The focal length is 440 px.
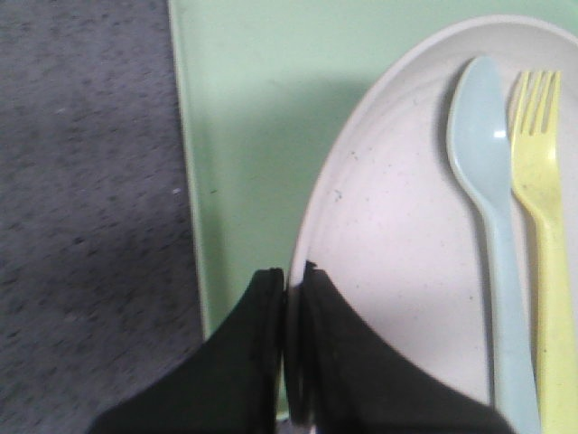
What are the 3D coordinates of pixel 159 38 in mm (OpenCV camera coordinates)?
(-77, -93, 262)

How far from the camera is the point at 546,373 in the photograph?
182mm

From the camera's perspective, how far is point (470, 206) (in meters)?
0.176

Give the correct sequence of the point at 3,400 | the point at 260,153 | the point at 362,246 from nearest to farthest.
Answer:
the point at 362,246, the point at 3,400, the point at 260,153

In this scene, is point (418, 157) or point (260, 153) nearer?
point (418, 157)

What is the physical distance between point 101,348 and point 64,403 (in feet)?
0.088

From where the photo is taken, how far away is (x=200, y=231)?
23.1 centimetres

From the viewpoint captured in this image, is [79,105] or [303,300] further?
[79,105]

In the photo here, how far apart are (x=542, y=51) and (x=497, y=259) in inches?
3.29

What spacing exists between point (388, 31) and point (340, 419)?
31.0cm

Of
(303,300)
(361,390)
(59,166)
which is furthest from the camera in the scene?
(59,166)

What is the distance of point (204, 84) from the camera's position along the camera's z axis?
26.3 cm

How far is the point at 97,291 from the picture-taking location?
0.218 m

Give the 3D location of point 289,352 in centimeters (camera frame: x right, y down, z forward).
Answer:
(0.0, 3.8, 10.9)

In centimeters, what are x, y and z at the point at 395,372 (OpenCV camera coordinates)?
(1.7, 2.8, 7.1)

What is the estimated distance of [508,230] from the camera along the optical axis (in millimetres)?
177

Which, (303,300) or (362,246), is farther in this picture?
(362,246)

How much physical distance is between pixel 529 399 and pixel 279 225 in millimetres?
145

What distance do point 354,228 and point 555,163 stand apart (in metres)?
0.100

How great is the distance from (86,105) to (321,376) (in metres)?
0.213

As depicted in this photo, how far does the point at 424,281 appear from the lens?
0.542 feet

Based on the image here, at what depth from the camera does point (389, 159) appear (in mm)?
159

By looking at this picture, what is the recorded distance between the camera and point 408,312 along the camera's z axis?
0.531 ft
